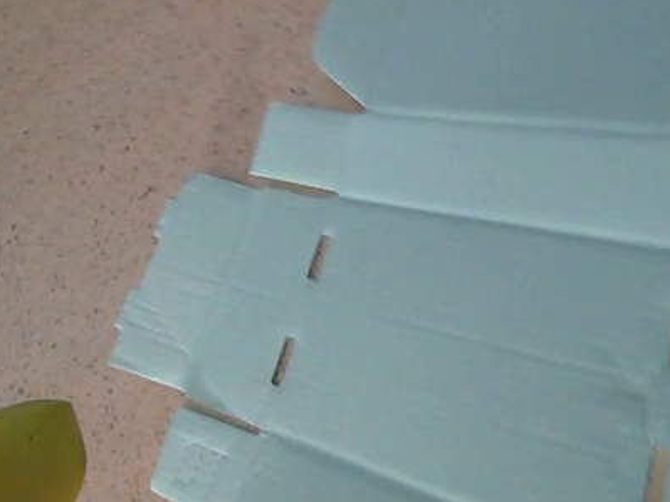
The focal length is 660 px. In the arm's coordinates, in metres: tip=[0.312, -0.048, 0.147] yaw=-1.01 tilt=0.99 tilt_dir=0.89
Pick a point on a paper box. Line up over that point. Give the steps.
Paper box: at (494, 299)
Going straight down, the gripper lands at: (600, 474)
Offset right in the image ~ -0.031 m
Offset up in the image ~ 0.060 m
Image right, in the arm's axes = (cos(yaw), sin(yaw)) = (cos(-1.01), sin(-1.01)) = (0.532, -0.847)
Image up, in the arm's axes = (-sin(yaw), cos(yaw)) = (0.847, 0.532)
Move = offset right * image right + offset up * image up = -0.031 * (0.532, -0.847) + 0.060 * (0.847, 0.532) = (0.034, 0.058) m
Target = tip + move = (0.312, -0.048) + (0.034, 0.058) = (0.346, 0.010) m
Distance to move = sqrt(0.034**2 + 0.058**2) = 0.067 m
Lined up already (within 0.02 m)? 0.067 >= 0.02, so no
